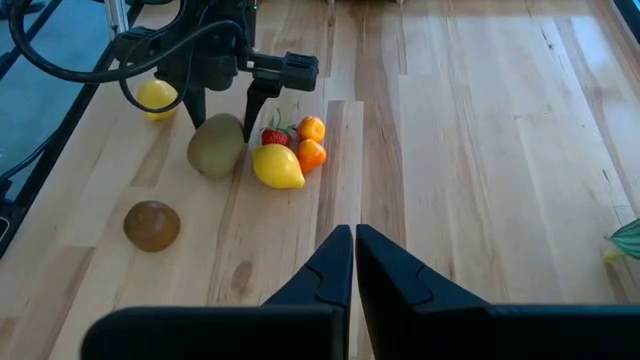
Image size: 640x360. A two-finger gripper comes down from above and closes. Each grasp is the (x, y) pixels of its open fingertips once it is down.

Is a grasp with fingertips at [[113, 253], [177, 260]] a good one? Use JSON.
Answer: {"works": false, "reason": "slips"}

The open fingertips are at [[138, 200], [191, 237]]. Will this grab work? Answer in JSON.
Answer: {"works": true}

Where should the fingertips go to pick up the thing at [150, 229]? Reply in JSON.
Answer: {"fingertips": [[129, 257], [179, 201]]}

